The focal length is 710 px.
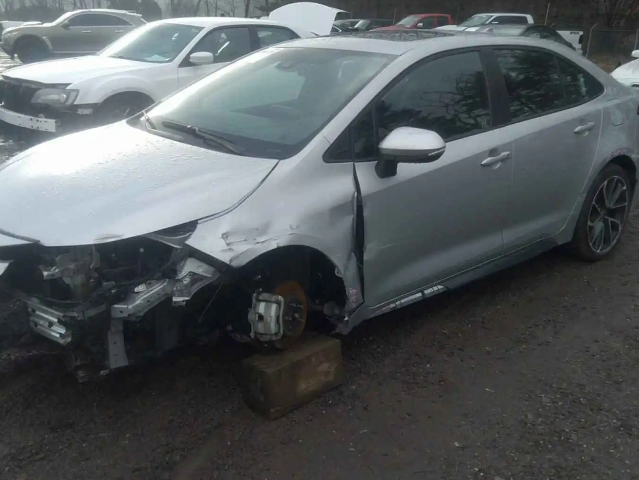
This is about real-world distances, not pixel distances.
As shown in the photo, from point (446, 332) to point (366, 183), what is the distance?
117 centimetres

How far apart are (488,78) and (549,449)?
2.15 metres

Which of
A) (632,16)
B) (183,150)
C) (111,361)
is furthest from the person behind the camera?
(632,16)

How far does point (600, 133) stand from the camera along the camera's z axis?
4.86 m

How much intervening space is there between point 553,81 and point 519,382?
6.85ft

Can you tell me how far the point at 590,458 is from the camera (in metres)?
3.09

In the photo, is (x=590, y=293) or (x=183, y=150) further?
(x=590, y=293)

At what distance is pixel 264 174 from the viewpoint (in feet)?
10.5

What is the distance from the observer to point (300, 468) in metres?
2.92

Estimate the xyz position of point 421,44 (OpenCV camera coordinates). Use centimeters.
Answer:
(58, -112, 403)

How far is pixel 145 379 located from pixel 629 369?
8.19 feet

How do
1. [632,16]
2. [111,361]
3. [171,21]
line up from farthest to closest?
1. [632,16]
2. [171,21]
3. [111,361]

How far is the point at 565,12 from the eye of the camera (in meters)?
35.2

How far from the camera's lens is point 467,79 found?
13.6 feet

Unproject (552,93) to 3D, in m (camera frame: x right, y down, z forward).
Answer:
(1.51, -0.95, 4.63)

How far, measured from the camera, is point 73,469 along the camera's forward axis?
2857 mm

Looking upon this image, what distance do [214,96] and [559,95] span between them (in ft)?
7.38

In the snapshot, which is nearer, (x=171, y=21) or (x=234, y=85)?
(x=234, y=85)

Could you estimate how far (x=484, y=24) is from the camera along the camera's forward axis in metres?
25.6

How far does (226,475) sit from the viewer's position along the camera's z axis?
2.87m

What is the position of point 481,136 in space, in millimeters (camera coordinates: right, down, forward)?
(919, -591, 4045)

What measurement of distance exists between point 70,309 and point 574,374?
8.30ft

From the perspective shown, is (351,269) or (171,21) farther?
(171,21)
